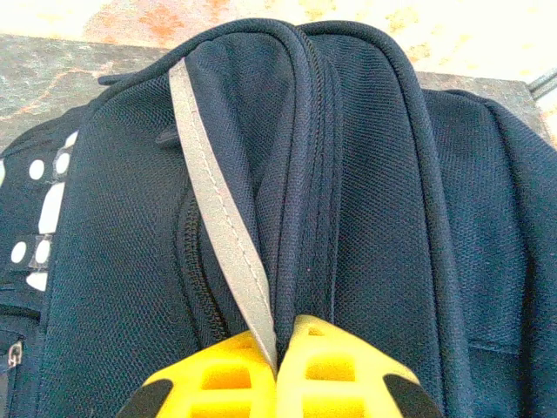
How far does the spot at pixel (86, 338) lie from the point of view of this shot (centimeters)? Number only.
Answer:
11.8
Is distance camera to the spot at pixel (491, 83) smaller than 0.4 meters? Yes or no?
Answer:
no
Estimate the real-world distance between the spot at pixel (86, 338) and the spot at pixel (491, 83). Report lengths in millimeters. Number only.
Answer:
831
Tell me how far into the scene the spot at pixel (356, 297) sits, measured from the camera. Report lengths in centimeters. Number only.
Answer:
10.0
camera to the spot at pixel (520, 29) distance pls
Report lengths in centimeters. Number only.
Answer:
58.8
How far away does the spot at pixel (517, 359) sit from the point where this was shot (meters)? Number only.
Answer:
0.109
